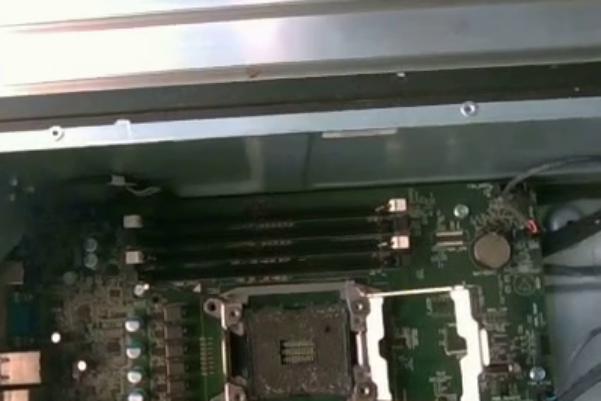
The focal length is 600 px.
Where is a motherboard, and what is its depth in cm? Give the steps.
Pixel: (170, 311)
Edges: (41, 366), (544, 366)
Size in pixels = 544 - 41 = 503 px
Real size ~ 28.0 cm
Depth = focal length * real size / size in pixels = 600 * 28.0 / 503 = 33.4 cm
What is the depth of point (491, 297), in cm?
34.0
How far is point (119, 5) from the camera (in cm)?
38.3
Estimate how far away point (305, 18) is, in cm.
37.8
